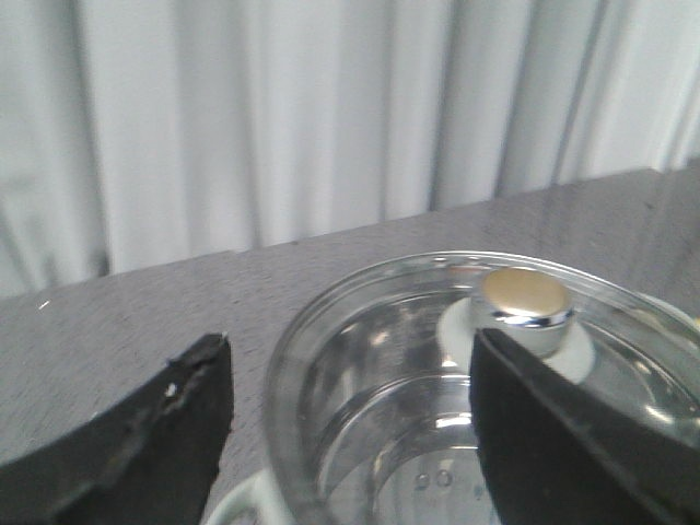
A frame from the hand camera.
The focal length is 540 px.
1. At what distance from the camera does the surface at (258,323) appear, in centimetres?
About 52.2 centimetres
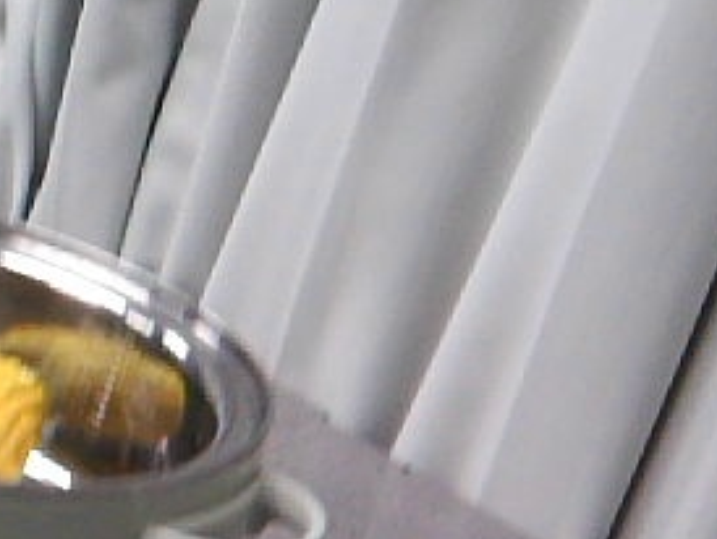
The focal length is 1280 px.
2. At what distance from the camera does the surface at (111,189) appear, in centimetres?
About 93.3 centimetres
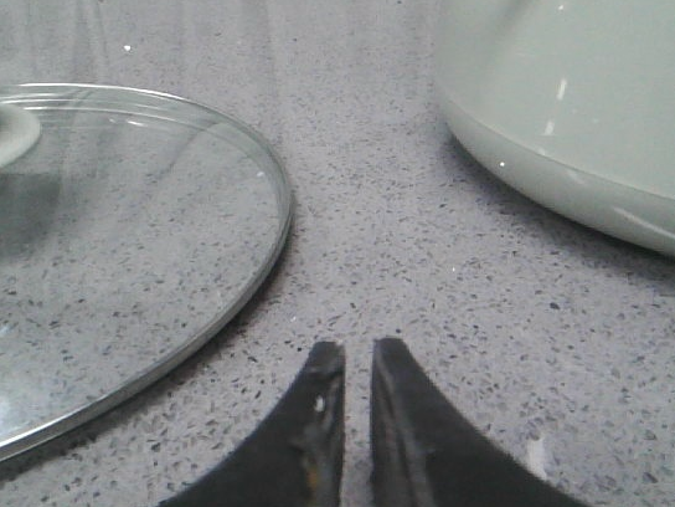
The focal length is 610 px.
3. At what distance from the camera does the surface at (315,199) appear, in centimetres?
About 25.8 centimetres
